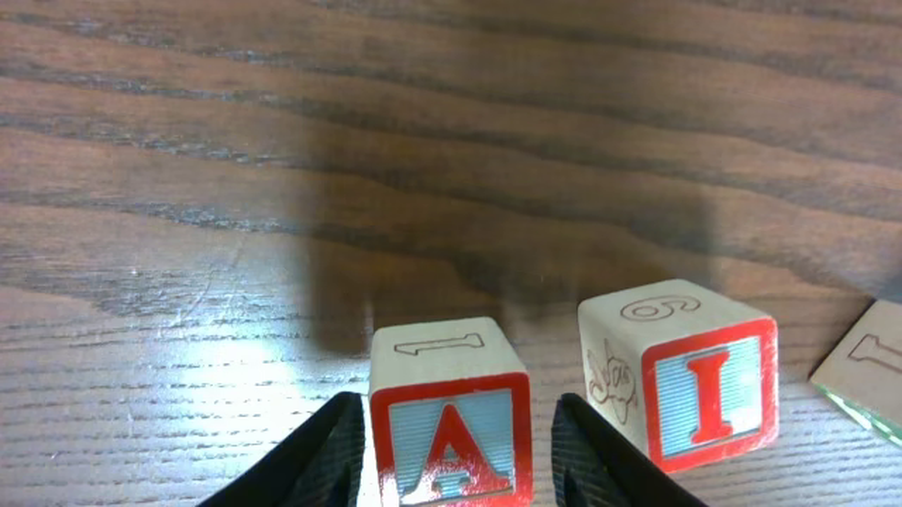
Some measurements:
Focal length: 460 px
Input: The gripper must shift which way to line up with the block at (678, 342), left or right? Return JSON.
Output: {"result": "right"}
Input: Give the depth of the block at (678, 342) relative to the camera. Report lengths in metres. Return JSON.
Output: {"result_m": 0.088}
